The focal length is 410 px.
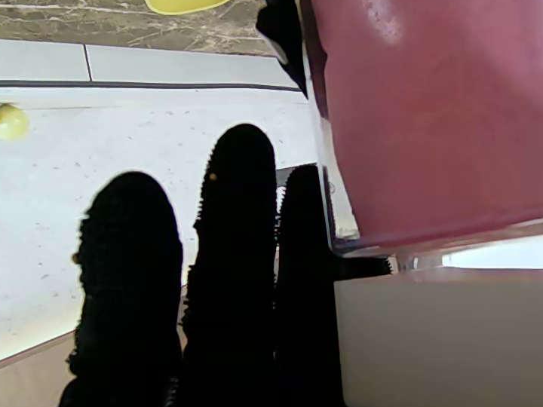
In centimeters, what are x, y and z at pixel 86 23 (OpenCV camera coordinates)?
(-20.9, -20.5, 50.5)

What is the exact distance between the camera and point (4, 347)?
0.510 metres

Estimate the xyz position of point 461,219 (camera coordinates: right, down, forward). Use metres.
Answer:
(0.035, 0.003, 0.072)

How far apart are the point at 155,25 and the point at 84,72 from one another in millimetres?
136

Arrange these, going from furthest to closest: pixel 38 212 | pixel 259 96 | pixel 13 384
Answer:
pixel 259 96, pixel 38 212, pixel 13 384

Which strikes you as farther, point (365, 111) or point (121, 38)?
point (121, 38)

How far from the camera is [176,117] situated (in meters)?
0.724

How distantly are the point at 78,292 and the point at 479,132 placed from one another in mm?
600

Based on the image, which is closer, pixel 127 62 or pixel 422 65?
pixel 422 65

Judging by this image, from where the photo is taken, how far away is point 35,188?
0.571 m

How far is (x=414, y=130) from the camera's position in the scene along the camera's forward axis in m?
0.079

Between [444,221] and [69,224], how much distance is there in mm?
598

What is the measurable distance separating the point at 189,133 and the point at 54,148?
0.212 metres

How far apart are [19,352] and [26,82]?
339mm

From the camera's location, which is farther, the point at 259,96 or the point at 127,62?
the point at 259,96

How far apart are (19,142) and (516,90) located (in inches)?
24.53

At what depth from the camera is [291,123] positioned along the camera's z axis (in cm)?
90.2

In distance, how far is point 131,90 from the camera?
26.24 inches

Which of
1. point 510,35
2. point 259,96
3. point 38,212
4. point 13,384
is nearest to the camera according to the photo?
point 510,35

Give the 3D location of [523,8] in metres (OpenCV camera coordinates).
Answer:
(0.043, -0.033, 0.067)

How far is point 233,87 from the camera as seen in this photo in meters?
0.801

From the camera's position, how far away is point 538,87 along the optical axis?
0.213 feet

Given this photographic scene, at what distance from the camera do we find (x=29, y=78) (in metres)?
0.570
